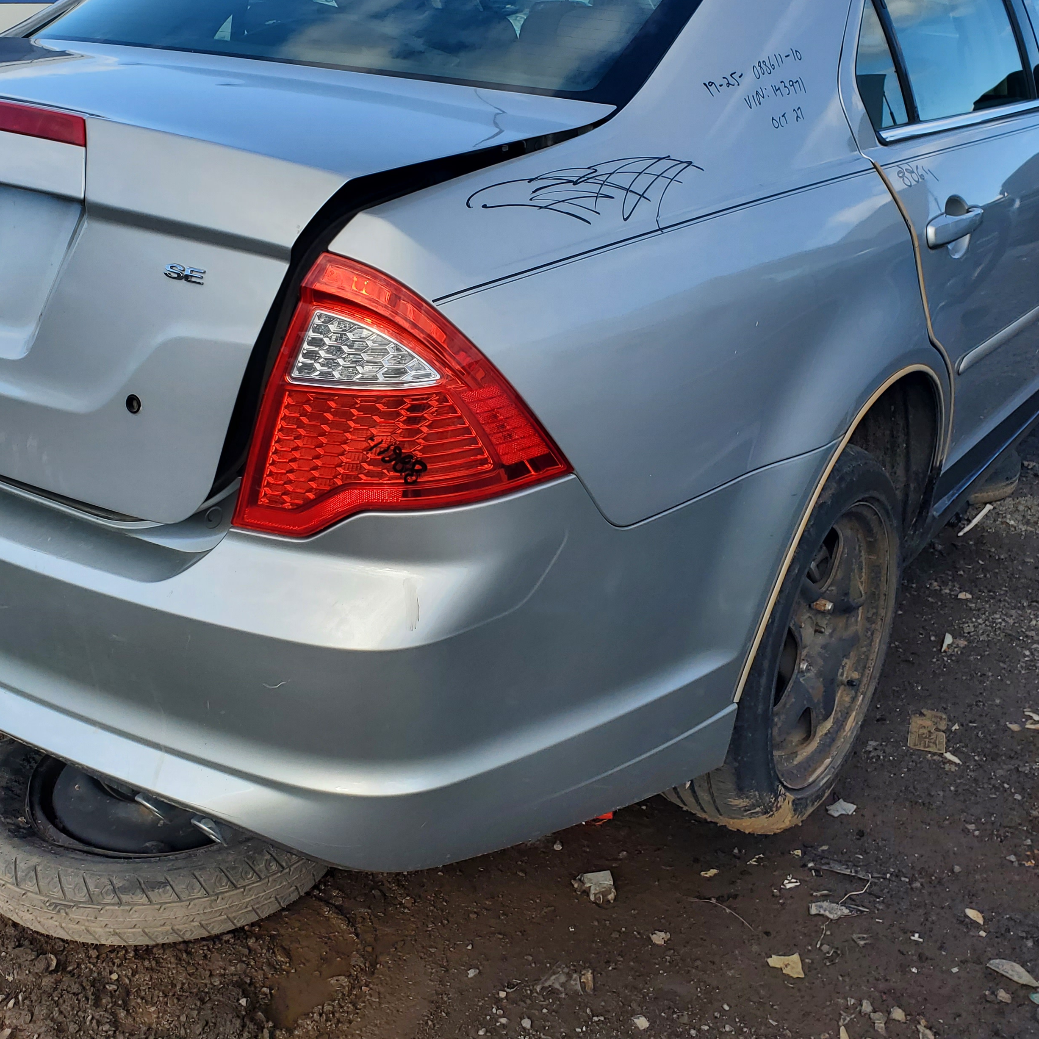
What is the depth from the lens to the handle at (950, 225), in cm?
190.2
